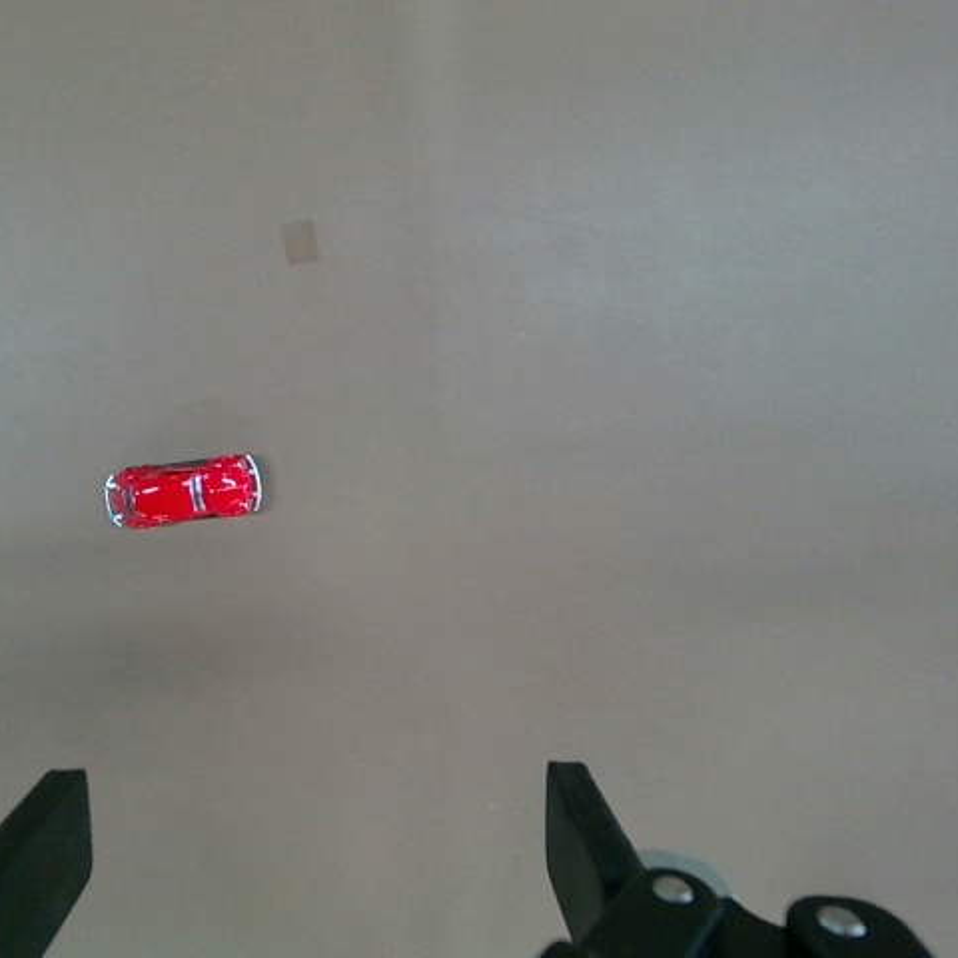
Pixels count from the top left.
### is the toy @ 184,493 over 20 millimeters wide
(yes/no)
yes

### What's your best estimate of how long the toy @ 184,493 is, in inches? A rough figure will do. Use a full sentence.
Taking its longest dimension, the toy @ 184,493 measures about 5 inches.

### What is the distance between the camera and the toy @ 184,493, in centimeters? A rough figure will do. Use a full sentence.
The depth of the toy @ 184,493 is 57 centimeters.

